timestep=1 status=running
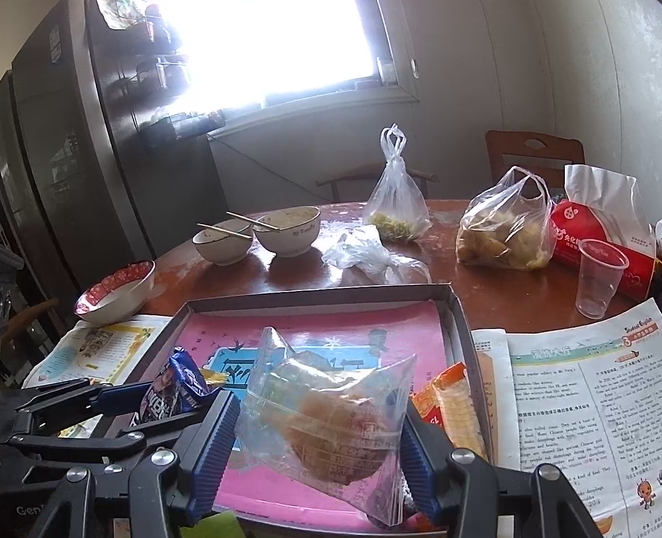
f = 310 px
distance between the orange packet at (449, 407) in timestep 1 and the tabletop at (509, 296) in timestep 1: 21.8 cm.
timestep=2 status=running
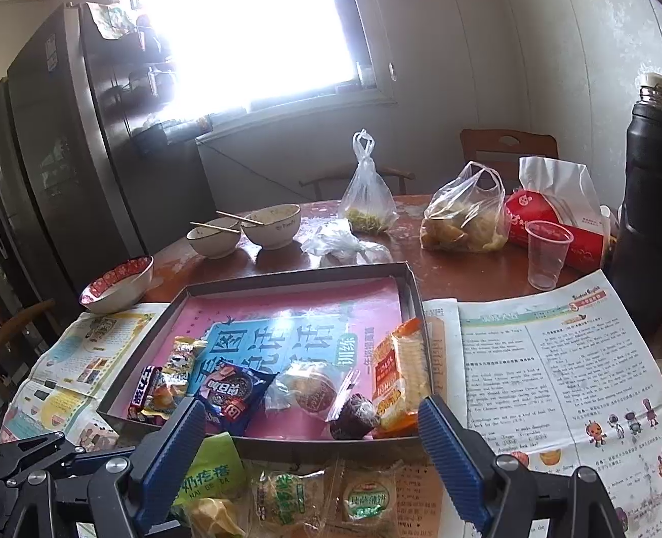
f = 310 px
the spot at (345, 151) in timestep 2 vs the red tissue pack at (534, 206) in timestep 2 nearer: The red tissue pack at (534, 206) in timestep 2.
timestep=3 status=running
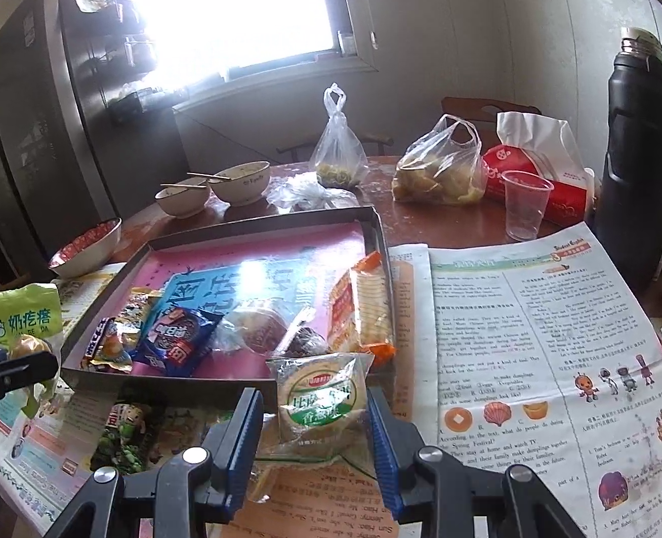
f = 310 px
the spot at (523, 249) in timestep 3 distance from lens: 30.0 cm.
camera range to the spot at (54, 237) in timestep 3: 86.1 cm.
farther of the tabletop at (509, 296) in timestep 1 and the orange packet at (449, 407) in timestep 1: The tabletop.
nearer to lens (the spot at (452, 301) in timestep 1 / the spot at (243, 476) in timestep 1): The spot at (243, 476) in timestep 1.
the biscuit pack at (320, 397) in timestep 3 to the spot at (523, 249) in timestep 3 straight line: 30.4 cm.
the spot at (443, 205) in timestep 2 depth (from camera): 45.6 cm.
